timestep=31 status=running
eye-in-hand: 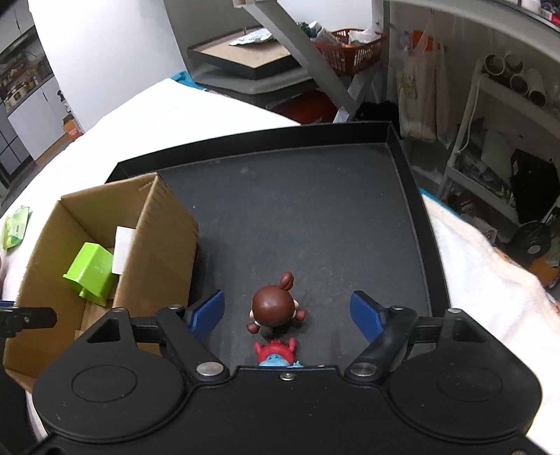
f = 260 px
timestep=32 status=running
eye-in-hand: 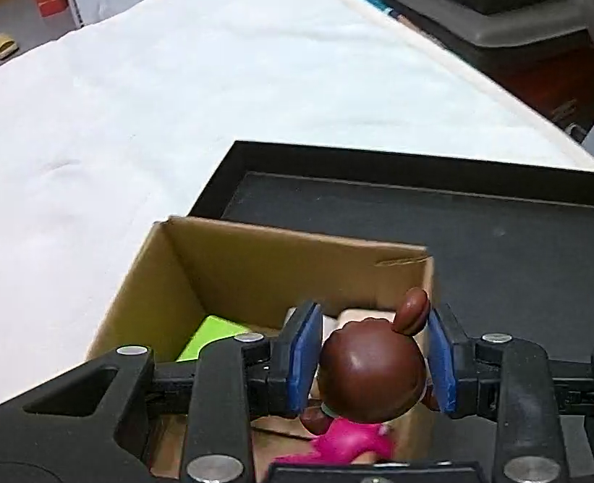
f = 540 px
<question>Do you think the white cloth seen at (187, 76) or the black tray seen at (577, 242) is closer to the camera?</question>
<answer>The black tray.</answer>
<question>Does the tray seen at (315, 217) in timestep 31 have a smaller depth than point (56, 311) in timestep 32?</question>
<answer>Yes.</answer>
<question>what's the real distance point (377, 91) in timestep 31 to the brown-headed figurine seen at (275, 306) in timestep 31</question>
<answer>Roughly 789 mm.</answer>
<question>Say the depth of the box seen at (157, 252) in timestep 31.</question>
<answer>Roughly 186 mm.</answer>
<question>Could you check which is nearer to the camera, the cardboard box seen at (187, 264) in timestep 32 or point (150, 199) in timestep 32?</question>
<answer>The cardboard box seen at (187, 264) in timestep 32.</answer>
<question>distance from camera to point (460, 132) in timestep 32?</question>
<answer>Roughly 455 mm.</answer>
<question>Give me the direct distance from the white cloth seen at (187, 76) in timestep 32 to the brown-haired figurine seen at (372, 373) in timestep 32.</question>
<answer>Roughly 545 mm.</answer>
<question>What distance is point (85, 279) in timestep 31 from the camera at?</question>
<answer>Roughly 199 mm.</answer>
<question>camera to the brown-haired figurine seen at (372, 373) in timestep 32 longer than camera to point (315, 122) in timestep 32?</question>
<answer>No.</answer>
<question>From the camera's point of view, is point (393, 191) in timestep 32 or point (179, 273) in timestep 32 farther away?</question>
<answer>Point (393, 191) in timestep 32.</answer>
